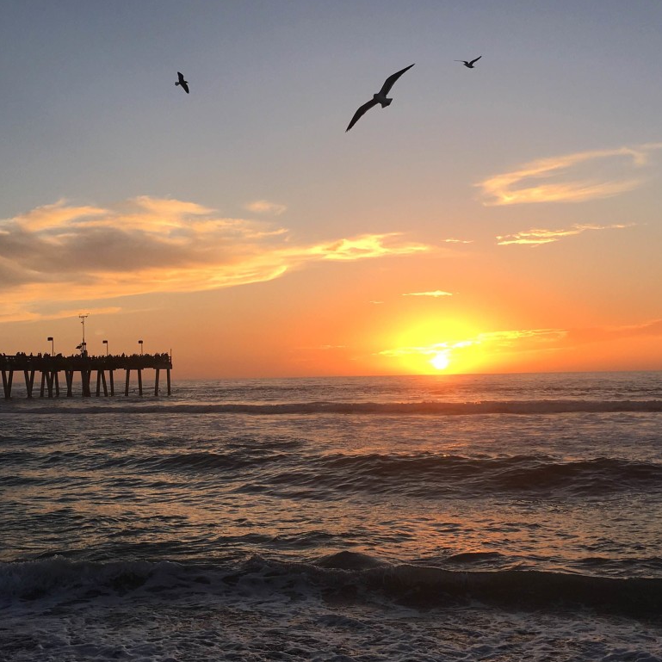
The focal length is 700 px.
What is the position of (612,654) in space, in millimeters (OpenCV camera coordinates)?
(2789, 3218, 6943)

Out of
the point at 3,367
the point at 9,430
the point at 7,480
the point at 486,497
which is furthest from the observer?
the point at 3,367

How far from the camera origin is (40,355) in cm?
7345

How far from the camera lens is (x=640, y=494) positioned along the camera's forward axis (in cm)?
1550

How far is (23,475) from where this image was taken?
19669mm

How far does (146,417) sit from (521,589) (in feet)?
134

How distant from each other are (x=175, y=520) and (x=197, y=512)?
0.83m

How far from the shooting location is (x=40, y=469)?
20.9 meters

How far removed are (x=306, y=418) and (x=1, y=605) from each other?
34.1m

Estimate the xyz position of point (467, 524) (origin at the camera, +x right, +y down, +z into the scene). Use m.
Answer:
(2.52, 3.61, 12.95)

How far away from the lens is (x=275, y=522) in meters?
13.3

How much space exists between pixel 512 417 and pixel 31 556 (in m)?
32.5

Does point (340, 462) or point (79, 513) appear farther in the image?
point (340, 462)

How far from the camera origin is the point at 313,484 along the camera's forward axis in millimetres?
17930

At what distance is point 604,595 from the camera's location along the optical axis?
8724 mm

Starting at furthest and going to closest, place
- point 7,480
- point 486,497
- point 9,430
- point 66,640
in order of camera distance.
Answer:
point 9,430
point 7,480
point 486,497
point 66,640

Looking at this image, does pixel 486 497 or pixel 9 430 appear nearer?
pixel 486 497

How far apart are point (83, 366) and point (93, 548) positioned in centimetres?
7035

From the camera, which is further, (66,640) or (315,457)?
(315,457)

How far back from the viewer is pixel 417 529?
12573 millimetres

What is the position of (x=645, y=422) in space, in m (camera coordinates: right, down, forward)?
(15.04, 4.41, 33.86)

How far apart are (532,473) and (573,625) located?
34.9 feet

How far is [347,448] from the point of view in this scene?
81.9ft
